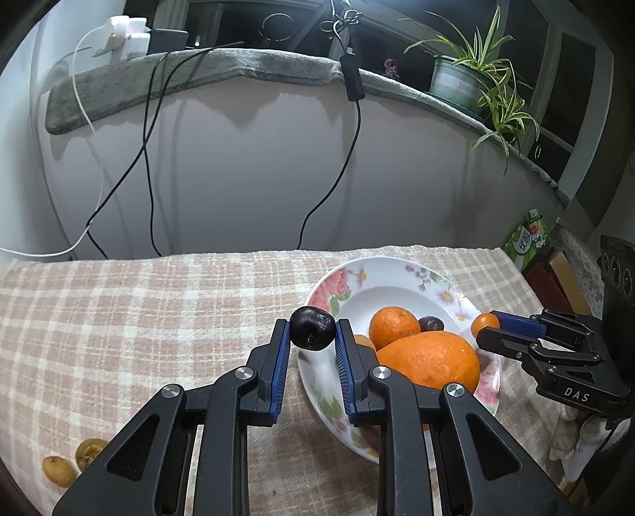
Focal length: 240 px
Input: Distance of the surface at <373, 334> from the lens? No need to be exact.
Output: ~17 cm
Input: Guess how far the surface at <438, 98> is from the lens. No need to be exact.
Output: ~37 cm
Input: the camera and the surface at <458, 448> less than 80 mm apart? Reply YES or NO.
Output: YES
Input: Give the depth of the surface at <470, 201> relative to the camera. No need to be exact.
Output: ~48 cm
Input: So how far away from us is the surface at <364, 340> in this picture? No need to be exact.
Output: ~16 cm
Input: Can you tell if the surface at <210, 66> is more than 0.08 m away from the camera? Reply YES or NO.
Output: YES
